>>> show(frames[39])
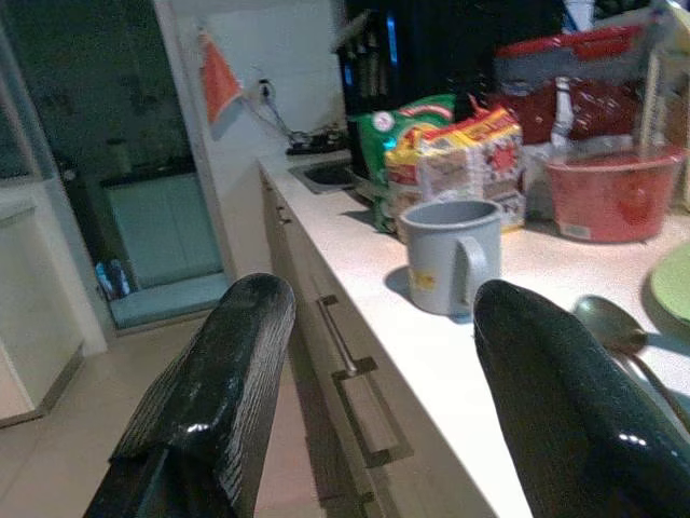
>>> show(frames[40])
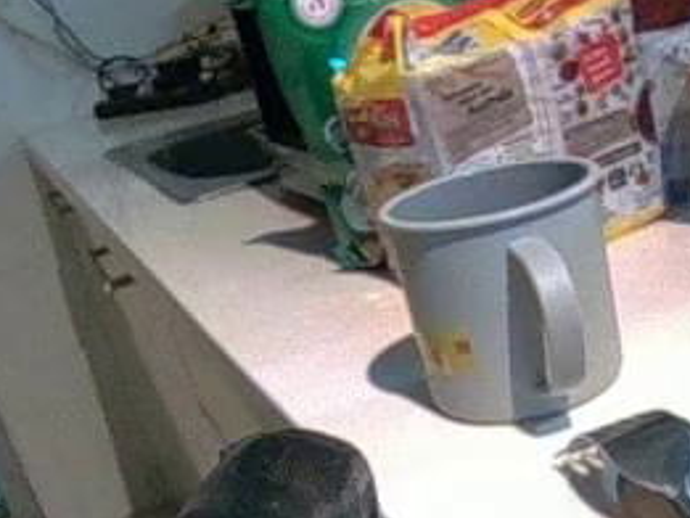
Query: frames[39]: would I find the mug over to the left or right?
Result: Right.
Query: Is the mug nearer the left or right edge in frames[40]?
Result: Right.
